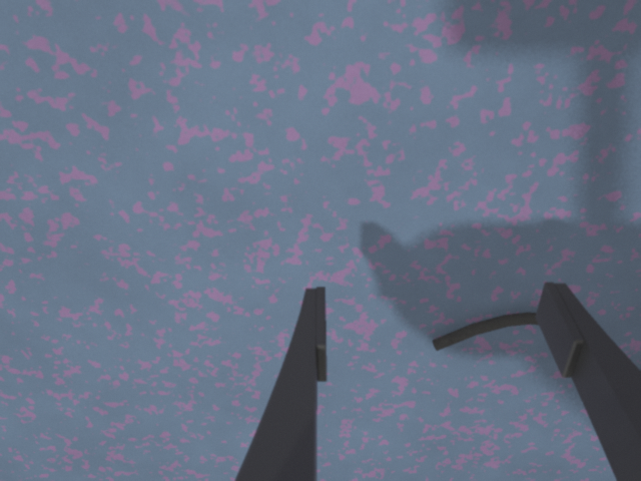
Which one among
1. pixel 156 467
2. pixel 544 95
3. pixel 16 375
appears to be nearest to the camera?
pixel 544 95

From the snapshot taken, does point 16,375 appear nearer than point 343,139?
No

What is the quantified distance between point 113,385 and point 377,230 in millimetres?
144

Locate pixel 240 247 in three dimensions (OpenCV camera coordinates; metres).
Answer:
(-0.030, 0.002, 0.210)

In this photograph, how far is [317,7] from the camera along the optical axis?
0.524ft

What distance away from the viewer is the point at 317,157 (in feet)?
0.62

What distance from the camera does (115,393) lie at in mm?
260

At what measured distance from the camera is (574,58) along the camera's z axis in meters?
0.17

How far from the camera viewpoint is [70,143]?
18.5cm

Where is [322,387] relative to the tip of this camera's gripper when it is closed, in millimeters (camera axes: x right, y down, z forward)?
(-30, 50, 102)

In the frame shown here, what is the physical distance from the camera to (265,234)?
0.678 feet

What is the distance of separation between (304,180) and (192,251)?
52 mm

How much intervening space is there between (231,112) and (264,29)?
28 millimetres

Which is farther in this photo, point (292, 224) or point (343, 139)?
point (292, 224)

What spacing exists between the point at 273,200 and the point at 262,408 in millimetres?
116

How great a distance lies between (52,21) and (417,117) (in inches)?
4.43

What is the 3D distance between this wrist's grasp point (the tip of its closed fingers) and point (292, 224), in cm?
6.8

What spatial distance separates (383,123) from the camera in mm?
181

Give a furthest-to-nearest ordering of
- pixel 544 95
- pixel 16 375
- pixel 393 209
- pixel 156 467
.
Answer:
1. pixel 156 467
2. pixel 16 375
3. pixel 393 209
4. pixel 544 95

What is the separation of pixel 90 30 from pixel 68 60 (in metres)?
0.01

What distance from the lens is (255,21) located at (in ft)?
0.53

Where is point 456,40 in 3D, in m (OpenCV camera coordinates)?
(0.040, -0.059, 0.165)

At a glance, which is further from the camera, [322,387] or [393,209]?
[322,387]

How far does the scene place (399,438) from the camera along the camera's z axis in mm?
280

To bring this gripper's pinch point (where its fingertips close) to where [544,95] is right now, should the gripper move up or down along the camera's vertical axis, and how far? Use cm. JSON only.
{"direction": "up", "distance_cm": 6.2}

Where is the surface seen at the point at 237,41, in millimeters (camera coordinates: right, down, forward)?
(-24, -59, 166)
